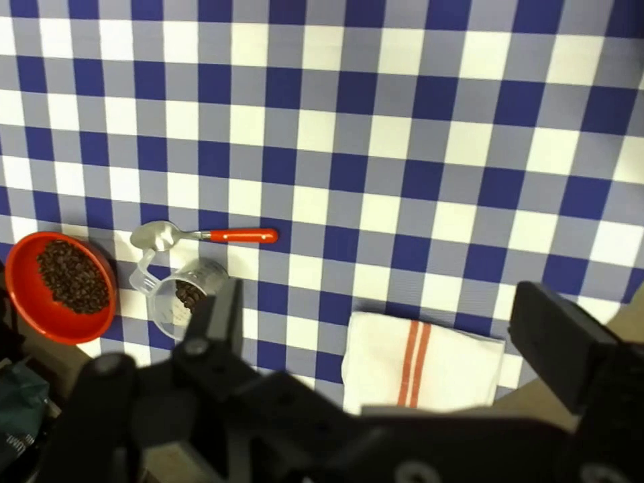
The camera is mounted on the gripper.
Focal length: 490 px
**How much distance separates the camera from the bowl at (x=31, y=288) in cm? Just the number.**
65.0

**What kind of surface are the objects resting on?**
They are on a table covered with a blue and white checked cloth.

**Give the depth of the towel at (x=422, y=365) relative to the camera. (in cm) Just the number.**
58.2

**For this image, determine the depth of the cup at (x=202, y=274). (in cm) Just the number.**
58.0

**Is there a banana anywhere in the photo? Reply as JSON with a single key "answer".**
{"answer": "no"}

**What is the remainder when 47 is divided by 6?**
The remainder is 5

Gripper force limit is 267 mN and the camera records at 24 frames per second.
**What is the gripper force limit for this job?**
The gripper force limit is 267 mN.

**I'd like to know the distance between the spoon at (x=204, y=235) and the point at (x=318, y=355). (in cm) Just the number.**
21.5

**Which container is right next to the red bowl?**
A clear cup with a handle

